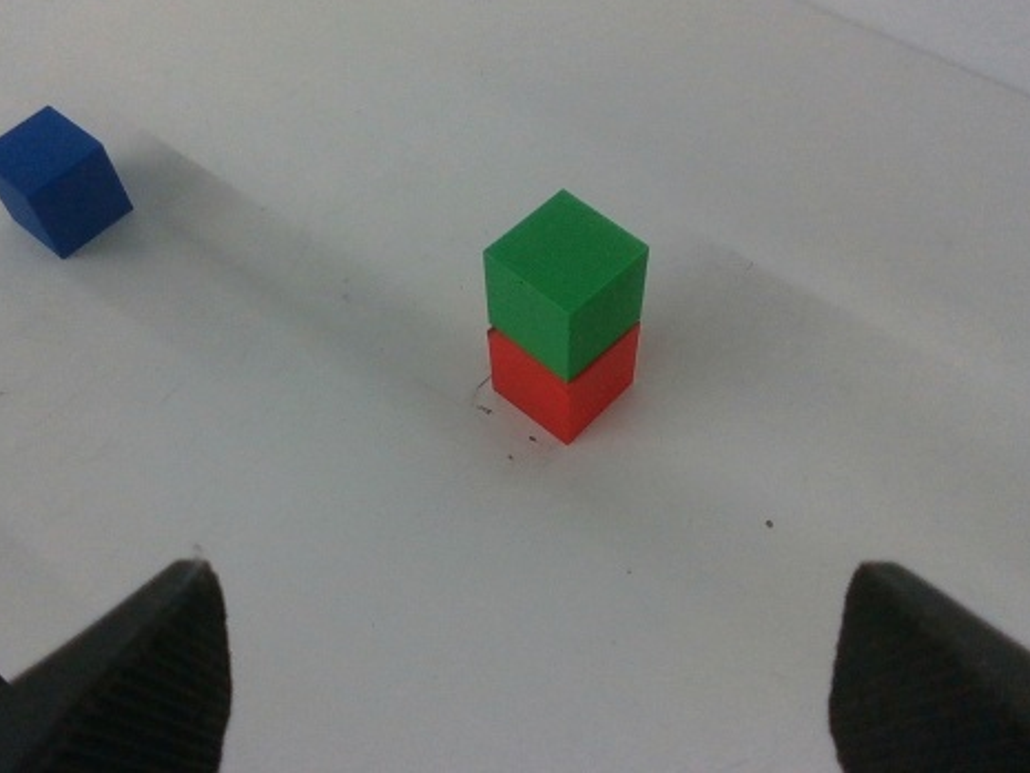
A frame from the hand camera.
Q1. If the green cube at [565, 264] and the blue cube at [47, 167] were packed in a box in reverse order from how the photo shows them, which side would the green cube at [565, 264] be on, left or right?
A1. Left.

Q2. If you edit the photo so the green cube at [565, 264] and the blue cube at [47, 167] trade places, would the green cube at [565, 264] then be on the left or right of the blue cube at [47, 167]?
A2. Left.

